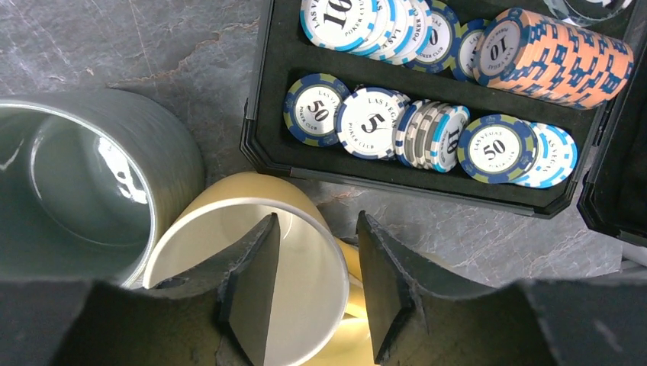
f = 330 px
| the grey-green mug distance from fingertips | 0.143 m |
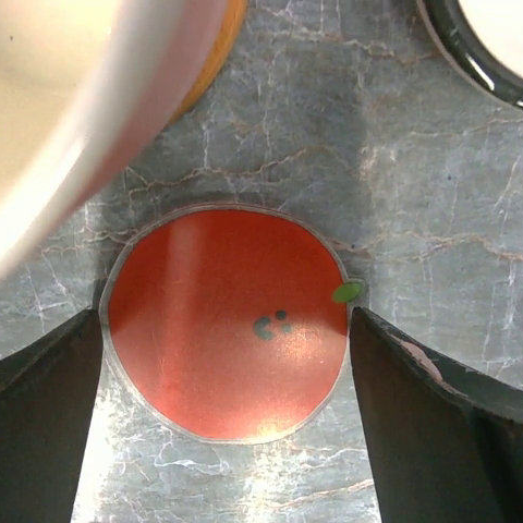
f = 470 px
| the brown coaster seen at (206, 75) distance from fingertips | 0.073 m |
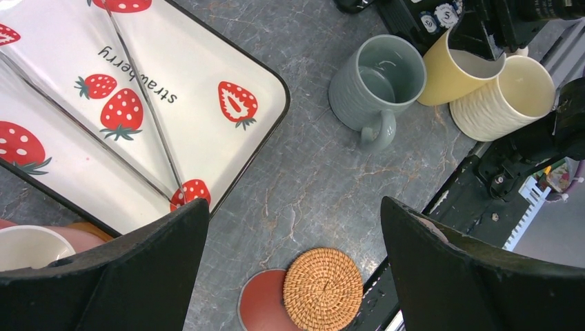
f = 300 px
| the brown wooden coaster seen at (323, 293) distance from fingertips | 0.244 m |
